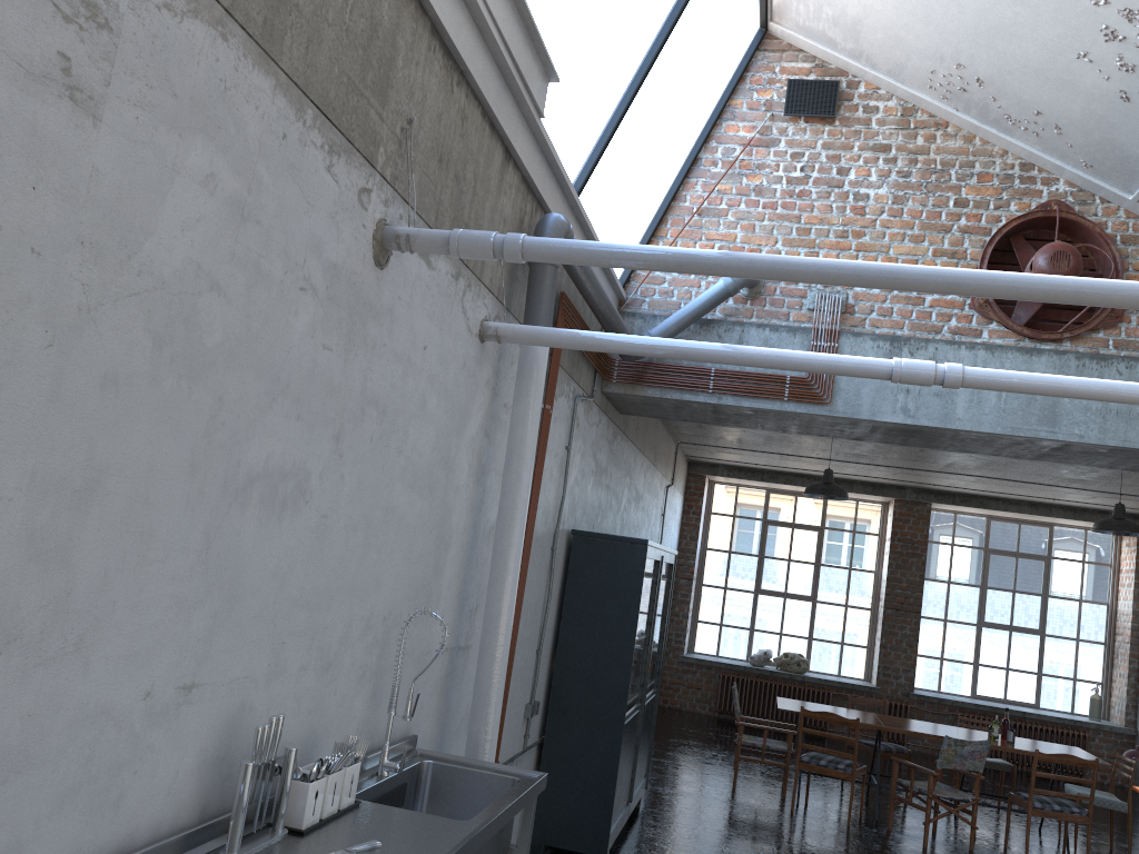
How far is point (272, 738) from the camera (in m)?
2.82
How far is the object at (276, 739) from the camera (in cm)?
287.0
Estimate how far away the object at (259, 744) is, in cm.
275.5
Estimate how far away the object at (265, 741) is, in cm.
278.9
